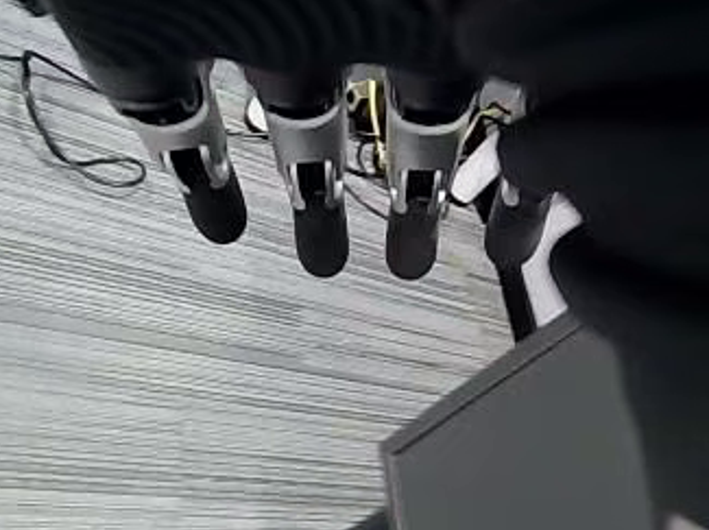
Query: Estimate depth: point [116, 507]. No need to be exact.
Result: Its depth is about 59 centimetres.
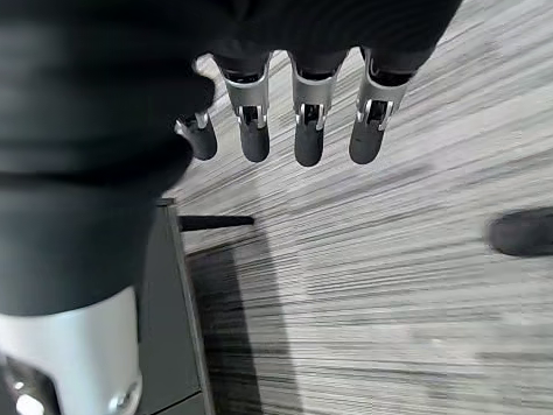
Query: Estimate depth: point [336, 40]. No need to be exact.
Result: Its depth is about 8 centimetres.
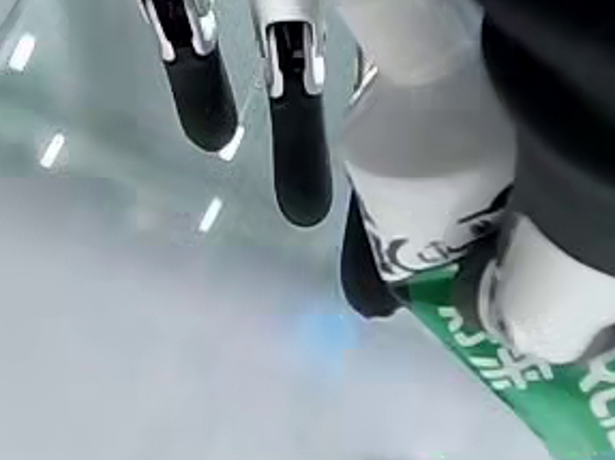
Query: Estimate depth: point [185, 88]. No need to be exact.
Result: Its depth is about 16 centimetres.
